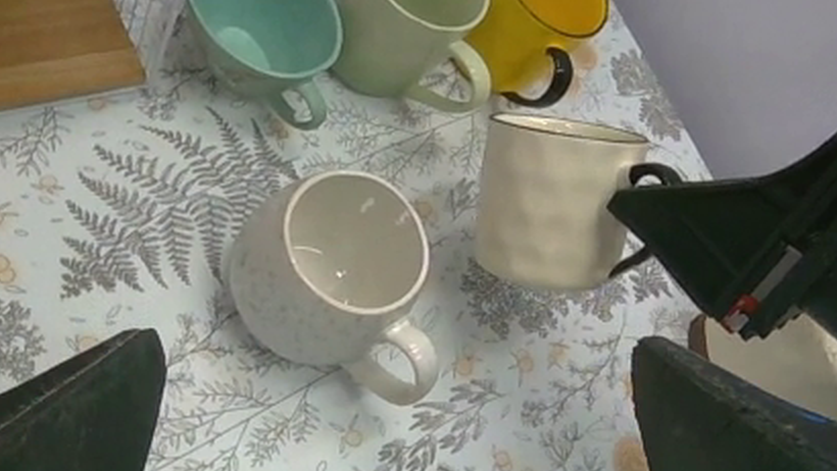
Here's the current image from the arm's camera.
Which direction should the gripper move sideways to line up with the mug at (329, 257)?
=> left
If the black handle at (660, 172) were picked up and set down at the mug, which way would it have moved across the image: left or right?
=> left
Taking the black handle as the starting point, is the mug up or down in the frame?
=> down
